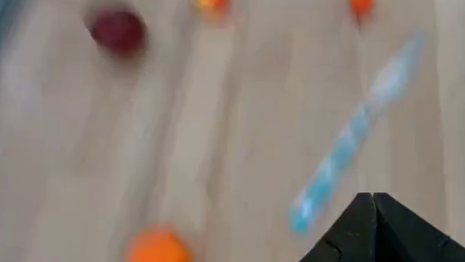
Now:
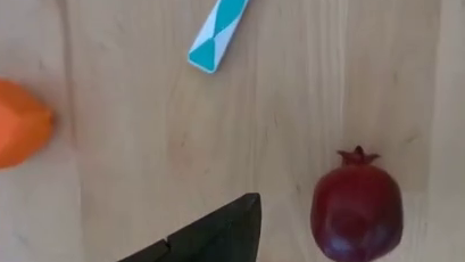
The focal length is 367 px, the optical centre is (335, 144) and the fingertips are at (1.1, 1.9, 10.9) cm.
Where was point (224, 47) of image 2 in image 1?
[307, 213]
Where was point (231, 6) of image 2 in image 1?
[313, 190]
